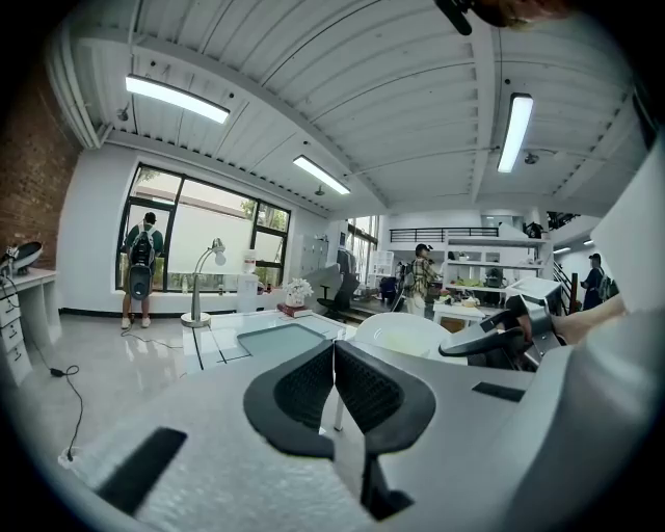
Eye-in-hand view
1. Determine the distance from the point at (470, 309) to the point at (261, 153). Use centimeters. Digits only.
391.1
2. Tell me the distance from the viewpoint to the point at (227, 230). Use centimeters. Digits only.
288.8
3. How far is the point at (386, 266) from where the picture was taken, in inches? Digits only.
217.5
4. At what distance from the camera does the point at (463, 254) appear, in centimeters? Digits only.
225.4
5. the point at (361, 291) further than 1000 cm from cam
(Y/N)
N
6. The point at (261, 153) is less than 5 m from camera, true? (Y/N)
Y
